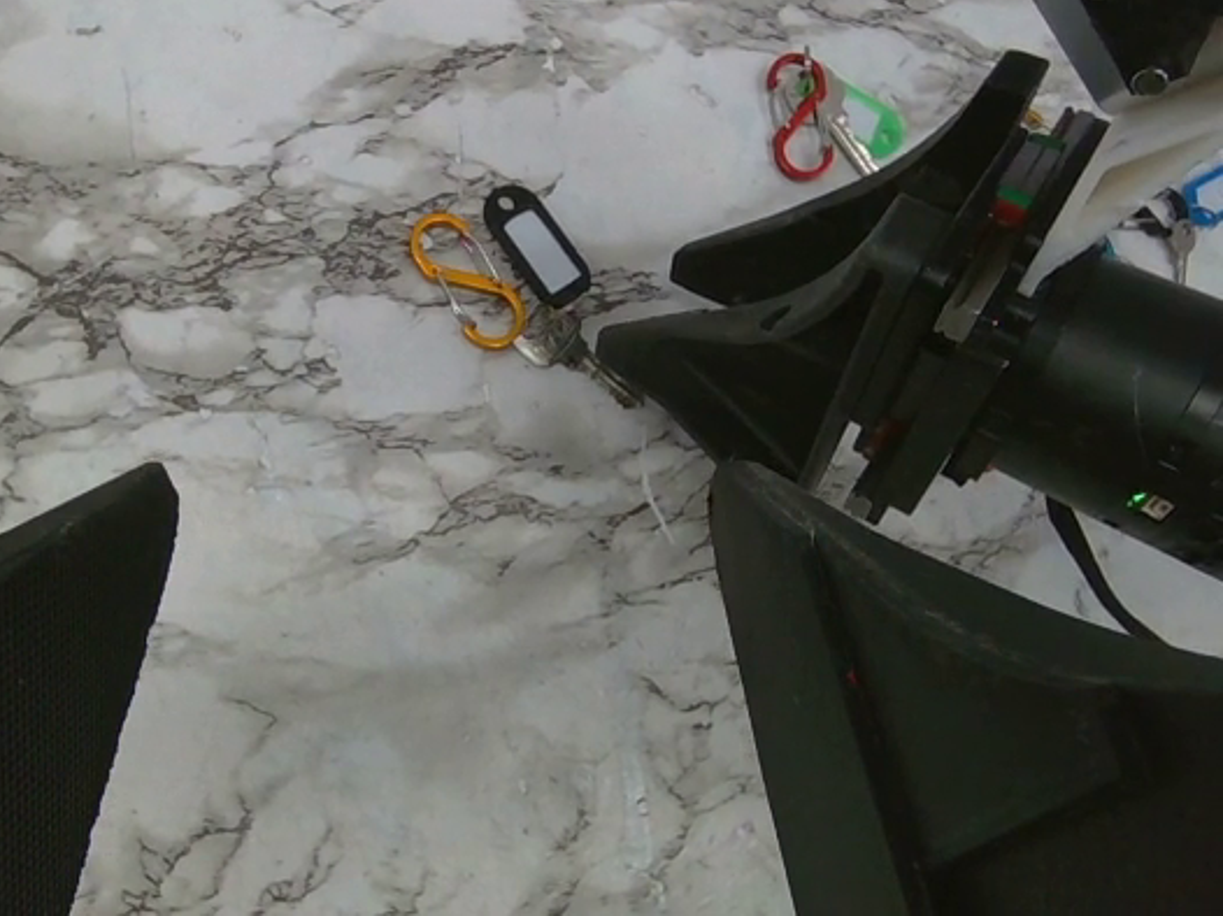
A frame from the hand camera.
The distance between the lens and the black key tag at pixel (542, 254) is 31.7 cm.
The longest side of the black key tag at pixel (542, 254) is approximately 4.7 cm.
The straight-line distance between the metal key at pixel (554, 340) and the black key tag at pixel (542, 254) is 3.1 cm.
From where the picture was taken, the metal key at pixel (554, 340) is about 31.2 cm away.
